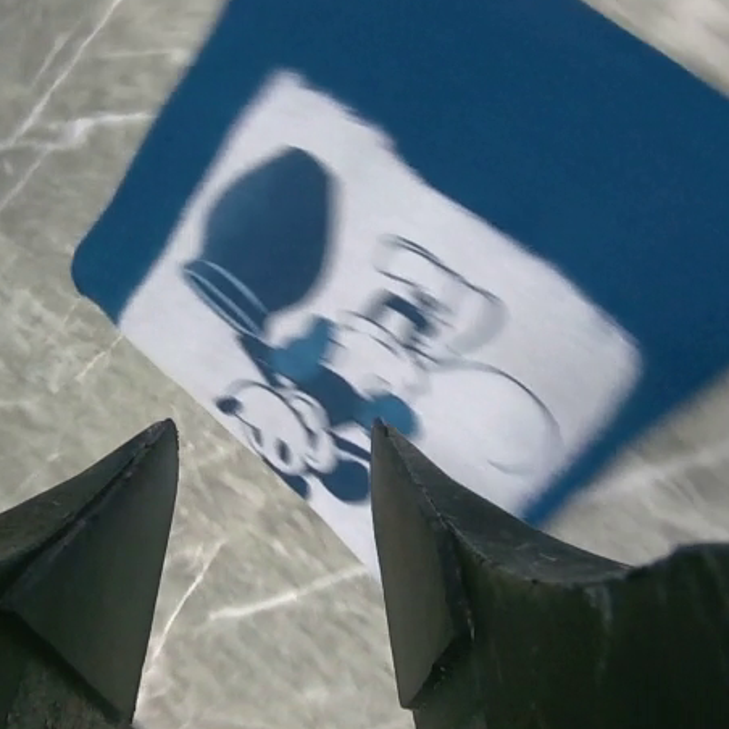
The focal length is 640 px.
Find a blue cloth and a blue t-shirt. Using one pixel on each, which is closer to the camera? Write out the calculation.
Blue cloth: at (626, 176), depth ≈ 20.3 cm
Blue t-shirt: at (433, 205), depth ≈ 22.9 cm
Compare the depths: 20.3 < 22.9
Closer to the camera: blue cloth
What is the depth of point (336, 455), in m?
0.27
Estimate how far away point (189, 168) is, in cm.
27.2
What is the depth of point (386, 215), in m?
0.24
